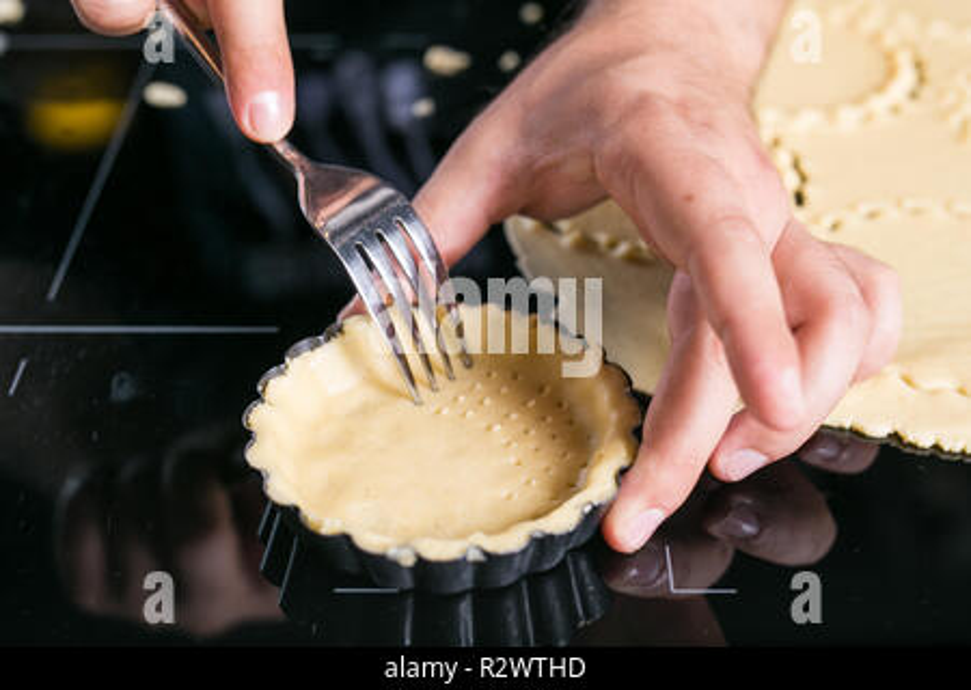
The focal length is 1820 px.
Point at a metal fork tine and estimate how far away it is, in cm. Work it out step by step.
Location: (378, 311)
Edge pixels: (344, 244), (419, 404)
Span in the image = √((419 - 344)² + (404 - 244)²) = 177 px
True span ≈ 4.5 cm
Distance from the camera = focal length · true span / span in the image = 1820 · 4.5 / 177 = 46.3 cm
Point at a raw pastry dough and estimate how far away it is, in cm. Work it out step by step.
Location: (441, 445)
Edge pixels: (251, 445), (635, 445)
Span in the image = 635 - 251 = 384 px
True span ≈ 9.7 cm
Distance from the camera = focal length · true span / span in the image = 1820 · 9.7 / 384 = 46.0 cm
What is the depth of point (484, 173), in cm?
53.0
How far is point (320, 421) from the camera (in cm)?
47.3
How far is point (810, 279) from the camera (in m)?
0.46
